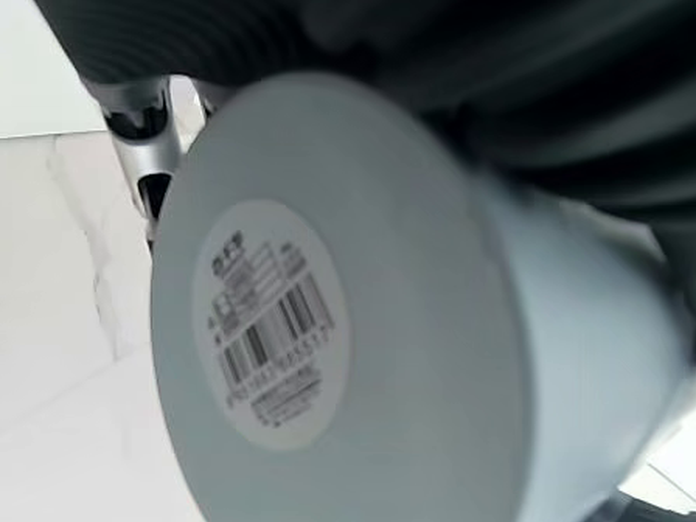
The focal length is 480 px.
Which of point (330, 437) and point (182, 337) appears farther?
point (182, 337)

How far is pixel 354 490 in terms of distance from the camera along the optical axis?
73 mm

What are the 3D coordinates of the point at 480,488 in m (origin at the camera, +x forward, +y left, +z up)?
(0.062, -0.018, -0.030)

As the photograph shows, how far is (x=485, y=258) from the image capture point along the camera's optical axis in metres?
0.06

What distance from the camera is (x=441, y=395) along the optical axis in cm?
6.5

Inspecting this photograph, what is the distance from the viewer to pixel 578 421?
0.213 ft

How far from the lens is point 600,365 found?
69 millimetres

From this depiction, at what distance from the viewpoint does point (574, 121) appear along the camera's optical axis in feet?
0.19

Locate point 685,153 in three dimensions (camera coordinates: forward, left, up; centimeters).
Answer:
(5.9, -3.8, 1.2)

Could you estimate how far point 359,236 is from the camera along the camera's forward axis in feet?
0.22

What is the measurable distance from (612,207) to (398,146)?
30 millimetres

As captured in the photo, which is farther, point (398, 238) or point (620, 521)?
point (620, 521)

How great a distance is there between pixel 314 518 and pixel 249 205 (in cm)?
5.4

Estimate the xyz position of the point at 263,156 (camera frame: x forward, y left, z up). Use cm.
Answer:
(7.8, 1.3, 1.6)

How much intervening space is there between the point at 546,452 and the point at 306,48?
0.203 ft

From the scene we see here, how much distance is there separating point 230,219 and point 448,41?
4.4 cm

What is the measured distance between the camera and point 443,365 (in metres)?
0.06

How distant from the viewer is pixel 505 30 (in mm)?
56

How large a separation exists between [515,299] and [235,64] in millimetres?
54

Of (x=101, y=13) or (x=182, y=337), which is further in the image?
(x=182, y=337)

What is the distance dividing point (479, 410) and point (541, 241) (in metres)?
0.02
